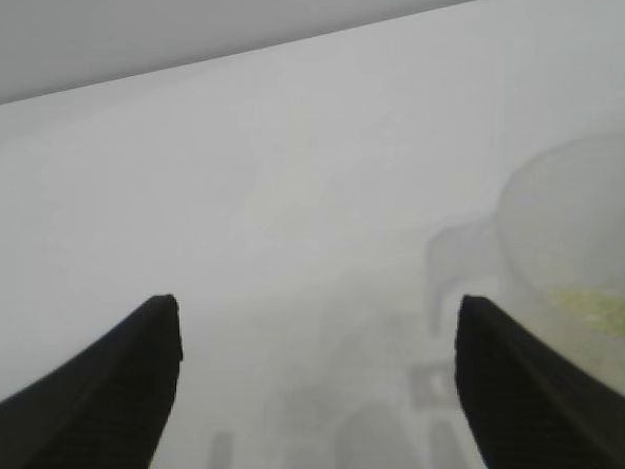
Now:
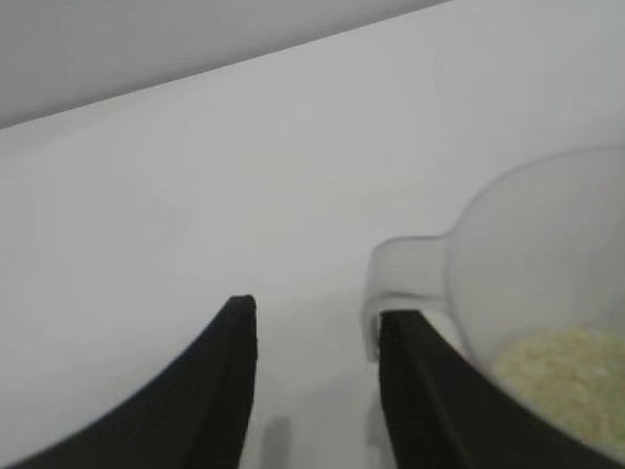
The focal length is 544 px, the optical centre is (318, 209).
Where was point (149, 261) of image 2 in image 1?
[213, 217]
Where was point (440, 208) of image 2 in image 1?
[471, 186]
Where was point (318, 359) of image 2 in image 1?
[362, 303]
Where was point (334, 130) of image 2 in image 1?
[376, 113]
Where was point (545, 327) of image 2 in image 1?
[557, 288]
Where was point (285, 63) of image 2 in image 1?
[331, 50]
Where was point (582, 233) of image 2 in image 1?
[594, 214]
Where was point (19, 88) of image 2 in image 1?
[87, 58]
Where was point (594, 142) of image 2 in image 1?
[612, 137]
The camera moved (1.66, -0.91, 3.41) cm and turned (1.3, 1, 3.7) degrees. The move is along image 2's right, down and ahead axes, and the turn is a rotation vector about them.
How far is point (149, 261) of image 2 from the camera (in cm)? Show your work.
Match in image 1: (213, 217)
Lens distortion: small
Without the rotation = (213, 217) rotated by (-1.3, -1, -3.7) degrees = (204, 236)
Disparity in x = 204 − 149 = 55 px
Pixels from centre = 204 − 318 = -114 px
Depth = (focal length × move right − pixels from centre × move ahead) ÷ disparity = (544 × 1.66 − (-114) × 3.41) ÷ 55 = (903.04 − (-388.74)) ÷ 55 = 1291.78 ÷ 55 = 23.5 cm
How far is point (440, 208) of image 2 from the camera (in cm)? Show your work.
Match in image 1: (471, 186)
Lens distortion: small
Without the rotation = (471, 186) rotated by (-1.3, -1, -3.7) degrees = (459, 189)
Disparity in x = 459 − 440 = 19 px
Pixels from centre = 459 − 318 = 141 px
Depth = (focal length × move right − pixels from centre × move ahead) ÷ disparity = (544 × 1.66 − 141 × 3.41) ÷ 19 = (903.04 − 480.81) ÷ 19 = 422.23 ÷ 19 = 22.2 cm
